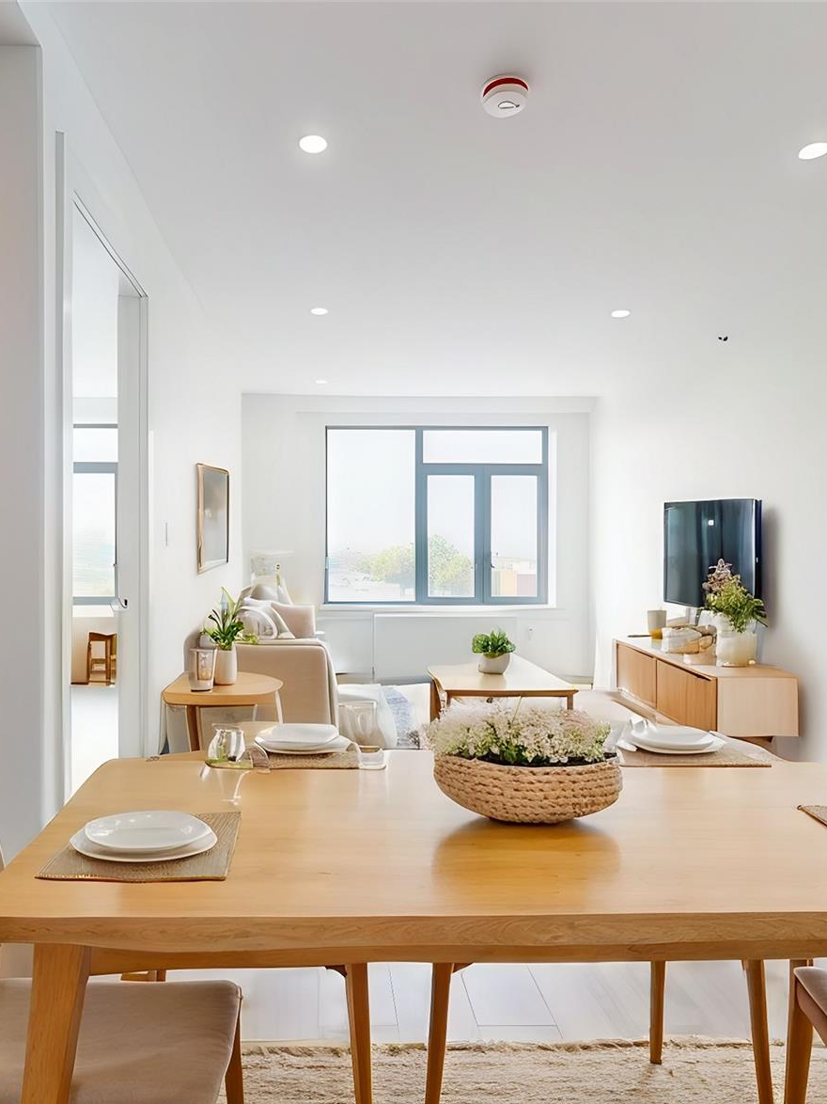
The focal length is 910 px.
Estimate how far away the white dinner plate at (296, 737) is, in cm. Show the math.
Opposite edges: (255, 741), (347, 739)
Actual size ≈ 20.3 cm
Size in pixels = √((347 - 255)² + (741 - 739)²) = 92 px
Distance from the camera = focal length × actual size / size in pixels = 910 × 20.3 / 92 = 200.8 cm
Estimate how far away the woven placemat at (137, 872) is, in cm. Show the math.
Opposite edges: (39, 871), (231, 863)
Actual size ≈ 26.5 cm
Size in pixels = √((231 - 39)² + (871 - 863)²) = 192 px
Distance from the camera = focal length × actual size / size in pixels = 910 × 26.5 / 192 = 125.6 cm
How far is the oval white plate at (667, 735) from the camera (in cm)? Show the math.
Opposite edges: (625, 733), (722, 747)
Actual size ≈ 21.3 cm
Size in pixels = √((722 - 625)² + (747 - 733)²) = 98 px
Distance from the camera = focal length × actual size / size in pixels = 910 × 21.3 / 98 = 197.8 cm
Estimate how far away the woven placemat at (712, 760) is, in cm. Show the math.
Opposite edges: (621, 754), (768, 754)
Actual size ≈ 30.9 cm
Size in pixels = 768 - 621 = 147 px
Distance from the camera = focal length × actual size / size in pixels = 910 × 30.9 / 147 = 191.3 cm
